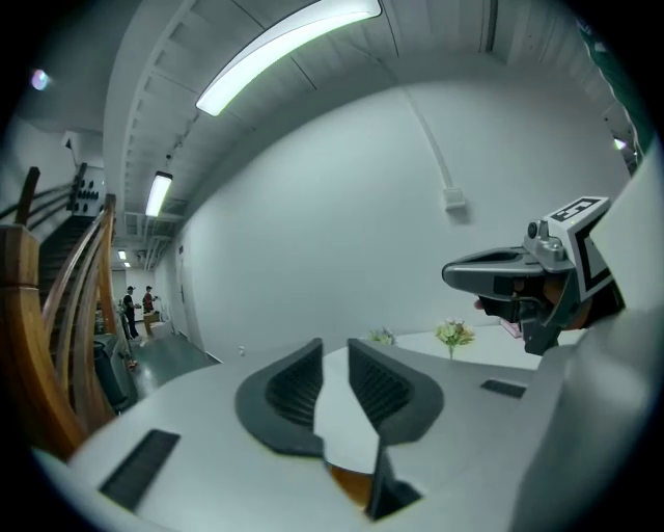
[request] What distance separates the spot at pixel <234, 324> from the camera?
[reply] 1.32 metres
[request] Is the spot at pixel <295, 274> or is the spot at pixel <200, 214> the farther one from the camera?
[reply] the spot at pixel <200, 214>
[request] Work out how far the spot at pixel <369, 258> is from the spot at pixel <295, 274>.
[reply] 0.47 metres
